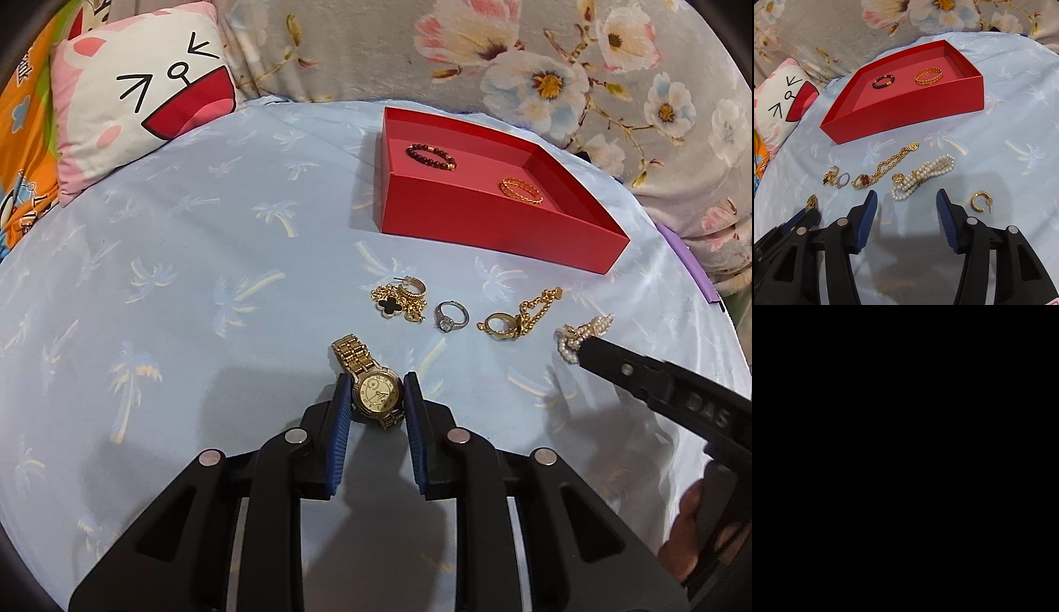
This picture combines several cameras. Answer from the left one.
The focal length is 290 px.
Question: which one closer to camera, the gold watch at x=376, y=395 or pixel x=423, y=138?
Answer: The closer one is the gold watch at x=376, y=395.

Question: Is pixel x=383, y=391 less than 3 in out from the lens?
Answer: no

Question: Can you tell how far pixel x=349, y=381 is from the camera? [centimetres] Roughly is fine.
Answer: 11 cm or so.

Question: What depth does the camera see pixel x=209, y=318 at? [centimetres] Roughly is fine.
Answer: I'd estimate 14 cm.

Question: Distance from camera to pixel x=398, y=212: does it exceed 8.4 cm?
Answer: yes

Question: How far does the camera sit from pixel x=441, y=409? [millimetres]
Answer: I'd estimate 92 mm.

